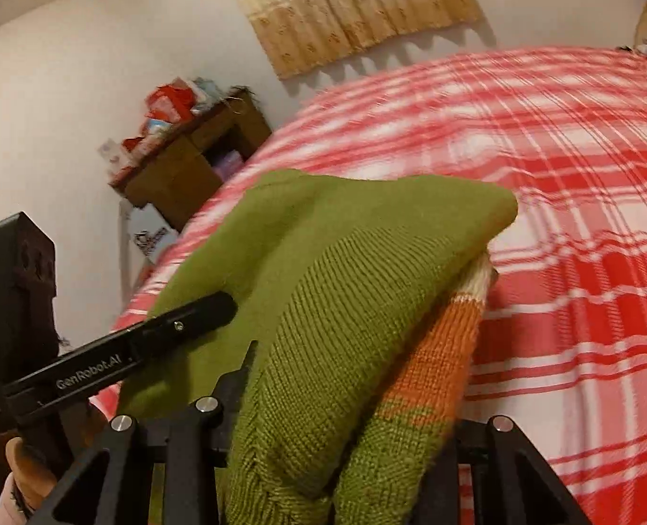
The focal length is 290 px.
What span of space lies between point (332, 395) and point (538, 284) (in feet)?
0.595

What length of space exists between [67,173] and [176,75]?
133.2 cm

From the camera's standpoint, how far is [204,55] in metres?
1.802

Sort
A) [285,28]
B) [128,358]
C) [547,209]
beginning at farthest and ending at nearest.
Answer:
1. [285,28]
2. [547,209]
3. [128,358]

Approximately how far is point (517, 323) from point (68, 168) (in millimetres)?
2121

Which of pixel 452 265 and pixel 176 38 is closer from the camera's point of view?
pixel 452 265

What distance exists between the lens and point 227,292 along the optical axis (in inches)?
6.65

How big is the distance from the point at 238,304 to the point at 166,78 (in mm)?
2651

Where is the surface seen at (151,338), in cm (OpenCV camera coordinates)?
(-8.7, 3.8, 12.6)

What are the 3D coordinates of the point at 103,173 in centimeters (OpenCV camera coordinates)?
(-144.7, -61.4, 146.2)

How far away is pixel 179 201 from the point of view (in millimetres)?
1487

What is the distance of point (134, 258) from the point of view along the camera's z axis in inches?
65.51

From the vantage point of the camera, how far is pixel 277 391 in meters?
0.067

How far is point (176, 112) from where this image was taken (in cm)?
172.1

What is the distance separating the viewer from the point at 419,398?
0.063m

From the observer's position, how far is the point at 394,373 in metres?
0.069

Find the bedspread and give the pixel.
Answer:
[591,184]

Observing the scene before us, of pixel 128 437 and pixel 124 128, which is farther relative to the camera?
pixel 124 128
